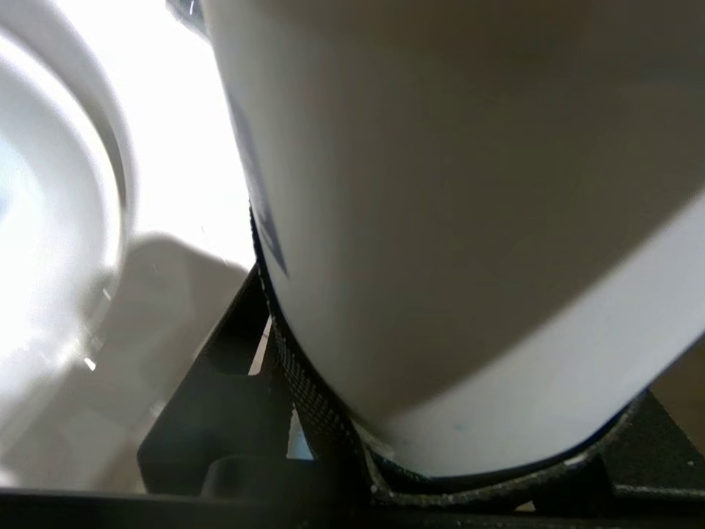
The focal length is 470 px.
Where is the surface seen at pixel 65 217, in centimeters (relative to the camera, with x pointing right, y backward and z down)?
(-20.7, -34.3, -3.4)

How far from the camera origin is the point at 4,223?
36.9 cm

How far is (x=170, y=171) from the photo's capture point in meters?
0.28

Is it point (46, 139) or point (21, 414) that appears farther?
point (46, 139)

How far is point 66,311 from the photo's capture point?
317 millimetres

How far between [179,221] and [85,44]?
111mm

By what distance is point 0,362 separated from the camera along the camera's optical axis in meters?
0.32

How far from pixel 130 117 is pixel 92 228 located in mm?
95

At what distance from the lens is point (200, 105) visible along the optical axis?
29.6 cm

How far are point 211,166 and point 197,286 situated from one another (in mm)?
75

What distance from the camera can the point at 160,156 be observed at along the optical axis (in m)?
0.28

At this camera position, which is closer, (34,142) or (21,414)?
(21,414)

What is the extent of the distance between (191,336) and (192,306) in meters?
0.02

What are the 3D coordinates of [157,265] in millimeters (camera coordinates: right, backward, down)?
(-112, -272, 1)

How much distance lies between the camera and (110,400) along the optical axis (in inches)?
9.82

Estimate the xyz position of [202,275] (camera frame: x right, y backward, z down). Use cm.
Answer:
(-9.0, -28.3, 0.7)

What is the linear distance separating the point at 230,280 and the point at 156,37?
15.5cm

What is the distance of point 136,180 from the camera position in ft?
0.90

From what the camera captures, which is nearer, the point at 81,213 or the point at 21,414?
the point at 21,414

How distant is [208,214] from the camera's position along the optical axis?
0.29 metres

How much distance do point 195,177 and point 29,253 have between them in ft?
0.54
